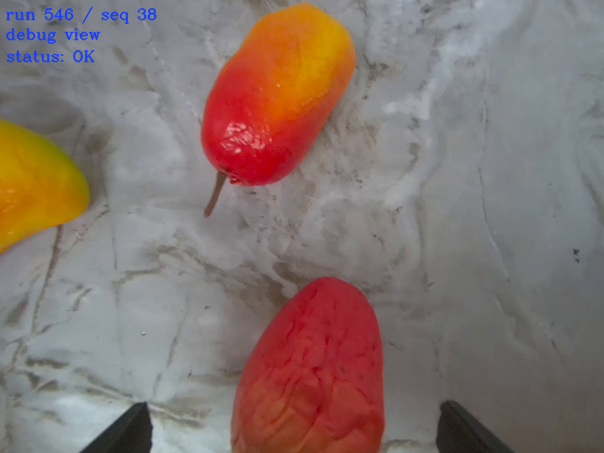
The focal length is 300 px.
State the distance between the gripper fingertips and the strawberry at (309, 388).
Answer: 0.4 in
